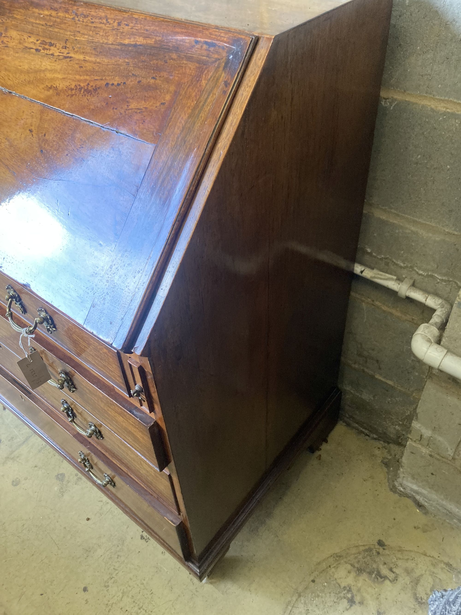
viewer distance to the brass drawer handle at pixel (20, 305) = 35.8 inches
